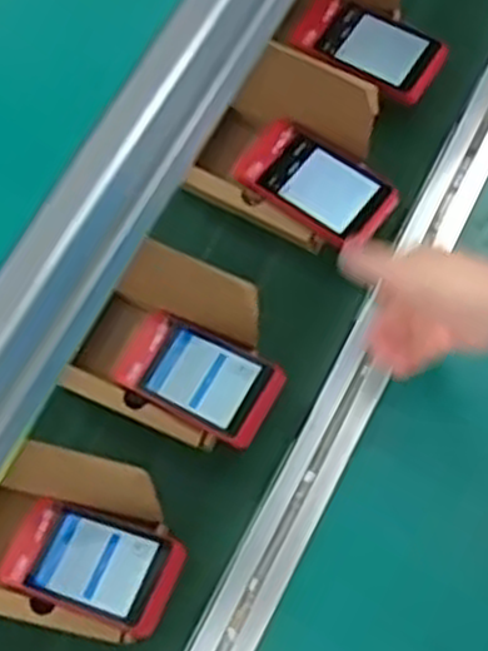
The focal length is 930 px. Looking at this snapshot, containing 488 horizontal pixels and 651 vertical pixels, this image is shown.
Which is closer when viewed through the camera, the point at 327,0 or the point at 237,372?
the point at 237,372

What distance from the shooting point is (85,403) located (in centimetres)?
71.1

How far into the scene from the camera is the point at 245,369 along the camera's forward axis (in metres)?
0.667

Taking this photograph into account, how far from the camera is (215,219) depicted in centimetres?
76.8

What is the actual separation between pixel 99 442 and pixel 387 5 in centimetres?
44.0

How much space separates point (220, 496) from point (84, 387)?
0.130m

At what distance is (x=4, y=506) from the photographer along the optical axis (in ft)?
2.325

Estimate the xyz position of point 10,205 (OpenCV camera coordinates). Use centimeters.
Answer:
(-25.3, -13.1, 102.7)

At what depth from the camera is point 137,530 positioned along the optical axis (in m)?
0.649

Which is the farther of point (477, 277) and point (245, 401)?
point (245, 401)

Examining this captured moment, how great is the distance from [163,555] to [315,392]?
6.31 inches

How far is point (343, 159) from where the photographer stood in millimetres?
725

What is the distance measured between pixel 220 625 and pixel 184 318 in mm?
218

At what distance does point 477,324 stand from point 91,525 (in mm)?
297

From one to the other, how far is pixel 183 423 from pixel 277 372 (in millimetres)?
76

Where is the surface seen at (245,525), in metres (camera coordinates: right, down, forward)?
(0.002, 0.145, 0.693)

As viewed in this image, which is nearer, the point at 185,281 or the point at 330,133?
the point at 185,281

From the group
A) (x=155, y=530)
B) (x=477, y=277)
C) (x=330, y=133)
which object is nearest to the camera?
(x=477, y=277)

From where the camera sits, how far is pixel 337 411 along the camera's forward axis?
2.277 ft

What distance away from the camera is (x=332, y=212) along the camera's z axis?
70.5cm

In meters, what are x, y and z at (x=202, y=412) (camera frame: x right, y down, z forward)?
(-0.029, 0.061, 0.664)

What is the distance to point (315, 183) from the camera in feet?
2.368

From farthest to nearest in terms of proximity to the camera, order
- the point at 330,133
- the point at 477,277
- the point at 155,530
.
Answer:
the point at 330,133, the point at 155,530, the point at 477,277
